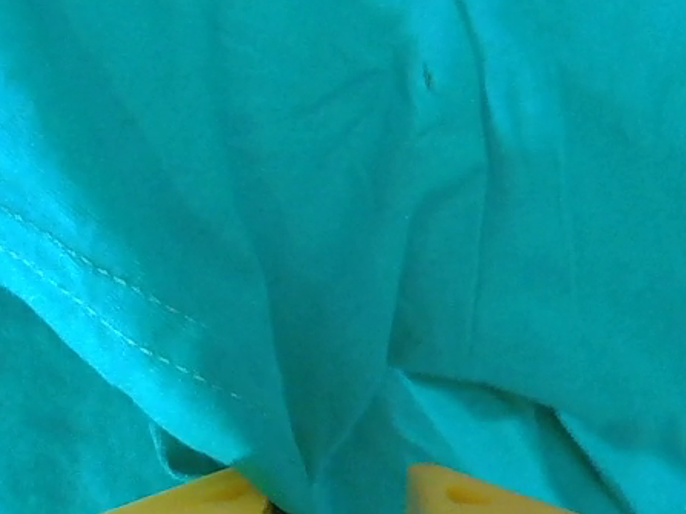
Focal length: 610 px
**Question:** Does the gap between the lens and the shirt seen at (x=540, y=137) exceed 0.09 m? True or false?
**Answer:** True

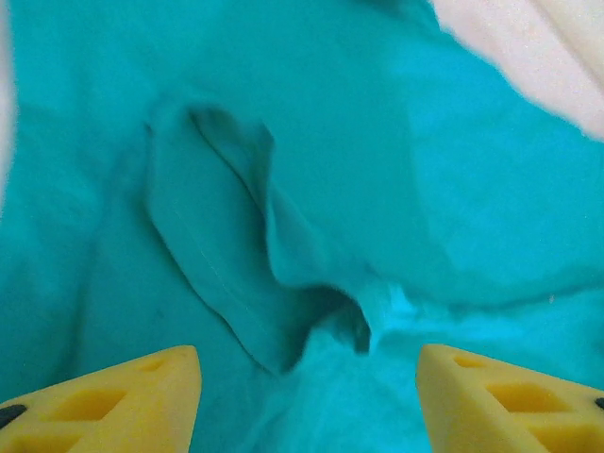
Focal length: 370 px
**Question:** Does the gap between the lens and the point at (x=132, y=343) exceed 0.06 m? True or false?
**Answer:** True

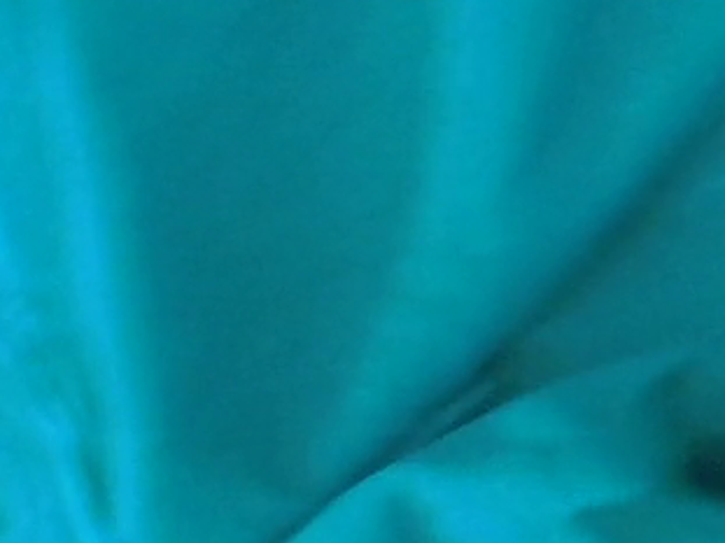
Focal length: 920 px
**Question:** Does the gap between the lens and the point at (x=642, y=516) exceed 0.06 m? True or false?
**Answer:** True

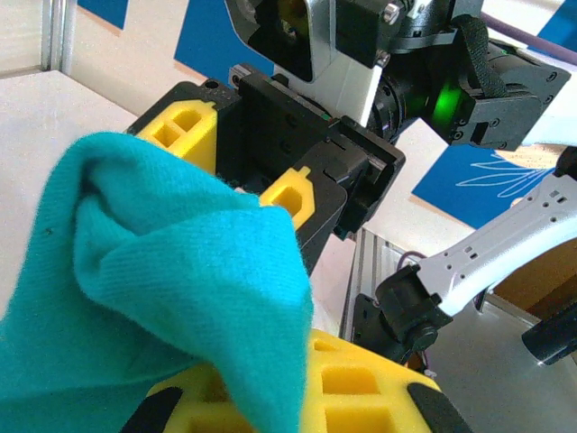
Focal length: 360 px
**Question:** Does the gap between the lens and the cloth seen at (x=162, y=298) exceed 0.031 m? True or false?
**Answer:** True

